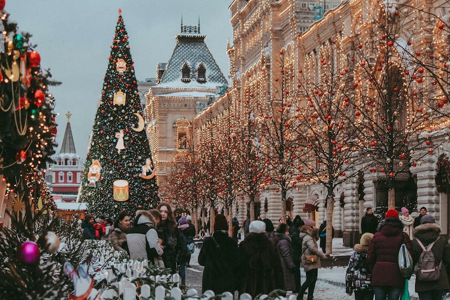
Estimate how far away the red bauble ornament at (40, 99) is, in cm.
1301.6
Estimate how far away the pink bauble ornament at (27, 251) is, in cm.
578.9
